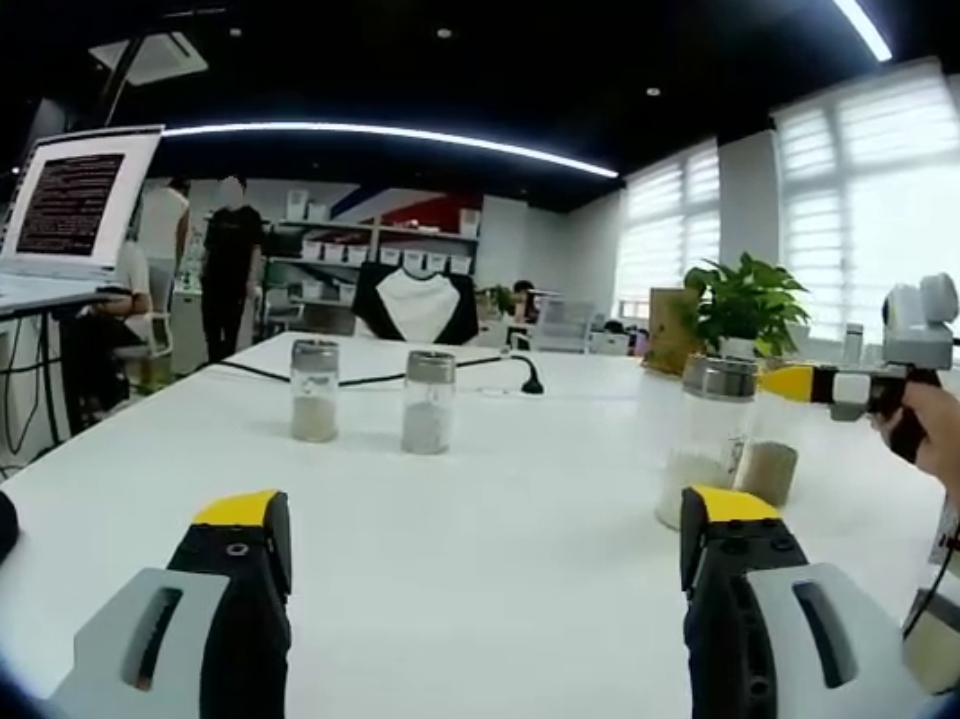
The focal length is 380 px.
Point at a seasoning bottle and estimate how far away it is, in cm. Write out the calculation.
Location: (430, 376)
Edges: (405, 401), (452, 404)
Size in pixels = √((452 - 405)² + (404 - 401)²) = 47 px
Real size ≈ 4.1 cm
Depth = focal length × real size / size in pixels = 380 × 4.1 / 47 = 33.1 cm
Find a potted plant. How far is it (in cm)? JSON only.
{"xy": [746, 306], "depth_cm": 77.9}
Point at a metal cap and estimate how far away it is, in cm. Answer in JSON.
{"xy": [718, 378], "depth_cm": 20.1}
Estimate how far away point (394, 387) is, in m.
0.546
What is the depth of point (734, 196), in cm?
241.0
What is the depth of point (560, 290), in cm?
522.0
